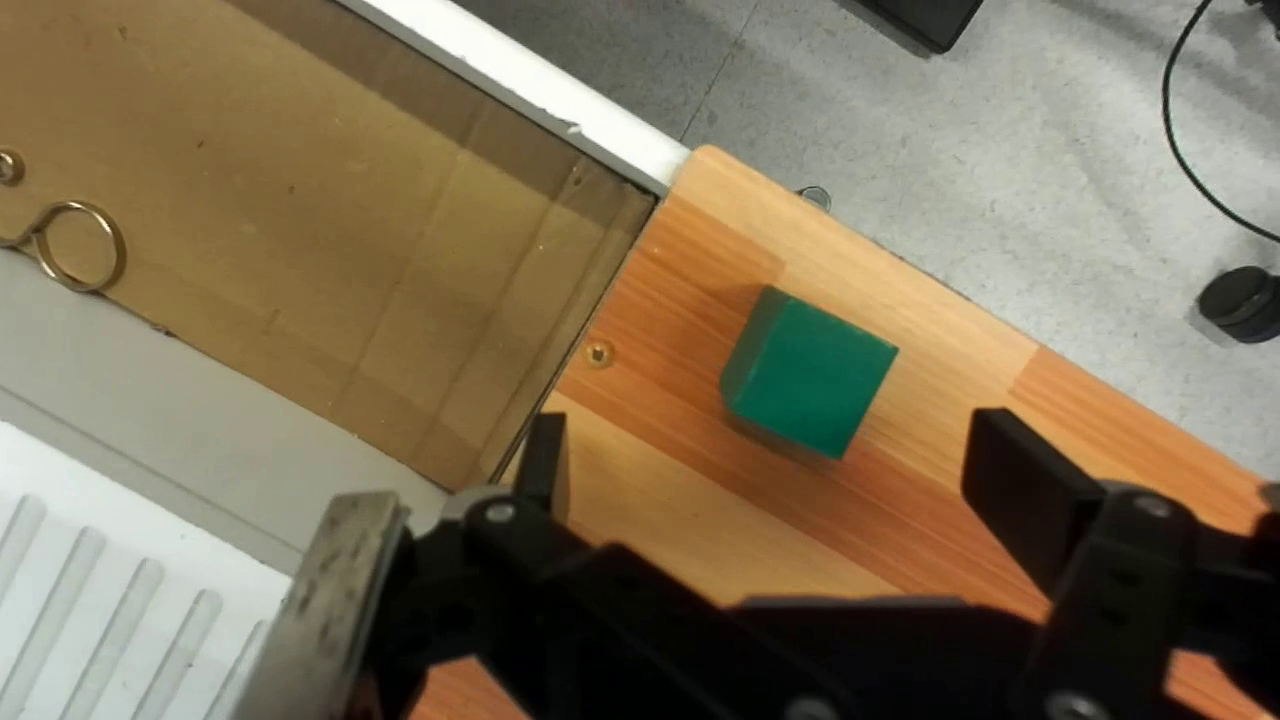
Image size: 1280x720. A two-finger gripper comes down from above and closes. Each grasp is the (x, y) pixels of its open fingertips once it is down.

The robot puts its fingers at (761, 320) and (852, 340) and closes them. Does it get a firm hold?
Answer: No

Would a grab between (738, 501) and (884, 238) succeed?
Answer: Yes

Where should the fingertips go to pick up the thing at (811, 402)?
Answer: [[701, 324], [888, 408]]

